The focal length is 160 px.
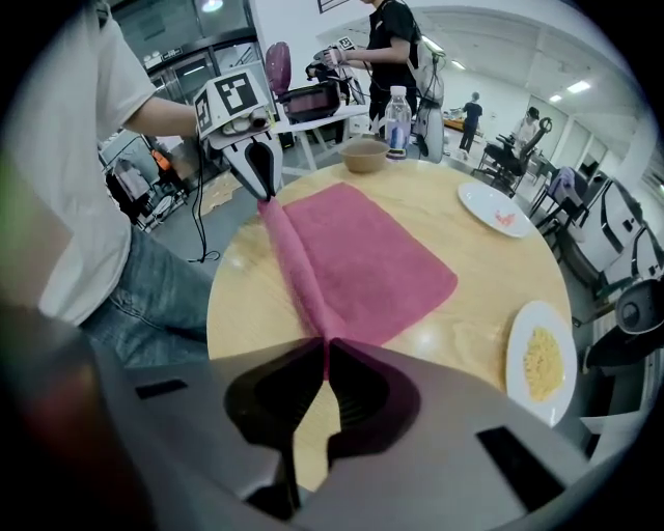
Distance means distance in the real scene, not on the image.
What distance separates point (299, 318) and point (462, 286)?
0.190 m

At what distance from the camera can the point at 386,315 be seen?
0.486ft

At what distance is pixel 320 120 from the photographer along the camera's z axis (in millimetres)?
696

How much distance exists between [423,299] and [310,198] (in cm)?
25.3

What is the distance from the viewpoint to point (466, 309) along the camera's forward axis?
0.438 ft

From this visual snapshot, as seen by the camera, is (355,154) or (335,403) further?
(355,154)

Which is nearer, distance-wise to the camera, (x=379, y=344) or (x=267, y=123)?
(x=379, y=344)

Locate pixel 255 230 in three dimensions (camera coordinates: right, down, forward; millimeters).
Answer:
(-133, -55, 261)

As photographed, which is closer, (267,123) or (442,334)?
(442,334)

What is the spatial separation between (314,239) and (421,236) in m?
0.151

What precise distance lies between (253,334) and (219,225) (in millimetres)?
1956

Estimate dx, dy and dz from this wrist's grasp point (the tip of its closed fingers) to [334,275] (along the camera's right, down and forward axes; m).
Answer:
(0.012, -0.037, 0.078)

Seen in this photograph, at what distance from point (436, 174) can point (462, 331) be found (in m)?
0.331

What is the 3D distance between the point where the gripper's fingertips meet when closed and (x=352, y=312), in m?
0.058

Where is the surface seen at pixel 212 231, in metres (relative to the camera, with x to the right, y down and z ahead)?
(-1.384, -0.352, 1.563)

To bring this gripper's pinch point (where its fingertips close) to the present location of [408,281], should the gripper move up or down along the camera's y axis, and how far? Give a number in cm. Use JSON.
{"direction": "up", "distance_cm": 3.1}

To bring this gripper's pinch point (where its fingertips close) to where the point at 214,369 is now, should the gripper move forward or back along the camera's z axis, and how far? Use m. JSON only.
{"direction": "back", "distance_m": 0.058}

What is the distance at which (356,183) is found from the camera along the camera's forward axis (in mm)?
300

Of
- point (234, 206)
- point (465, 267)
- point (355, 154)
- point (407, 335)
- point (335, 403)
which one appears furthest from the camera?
point (234, 206)

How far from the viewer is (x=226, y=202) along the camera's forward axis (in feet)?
6.195

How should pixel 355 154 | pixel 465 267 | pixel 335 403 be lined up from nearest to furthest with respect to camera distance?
pixel 335 403 → pixel 465 267 → pixel 355 154

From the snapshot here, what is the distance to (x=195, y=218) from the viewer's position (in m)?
1.856

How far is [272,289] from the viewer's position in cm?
18.8

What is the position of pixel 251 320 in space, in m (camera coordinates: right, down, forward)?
(-0.093, 0.071, 0.168)

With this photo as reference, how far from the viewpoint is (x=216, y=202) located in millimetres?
1964

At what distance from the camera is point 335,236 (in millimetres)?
219

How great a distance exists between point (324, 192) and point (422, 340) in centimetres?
28.8
